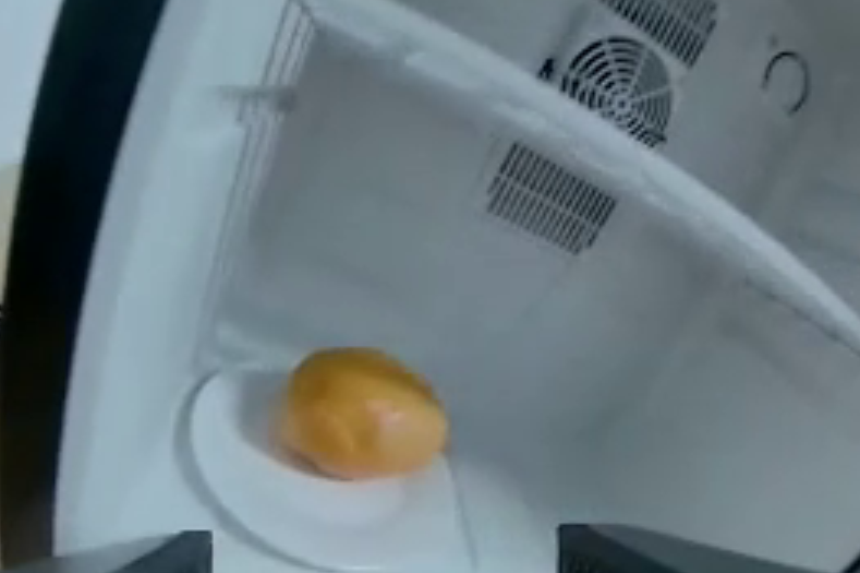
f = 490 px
Input: What's the grasp width for the food at (361, 414)? A rough figure will do. Tell me briefly.
Output: Width-wise, the food at (361, 414) comes in at 85 mm.
Input: Report the point-to-point distance between the white plate at (397, 525) and the food at (361, 414). A rough figure will do. Use a full sentence.
Output: Measured point to point, the white plate at (397, 525) and the food at (361, 414) are 69 mm apart.
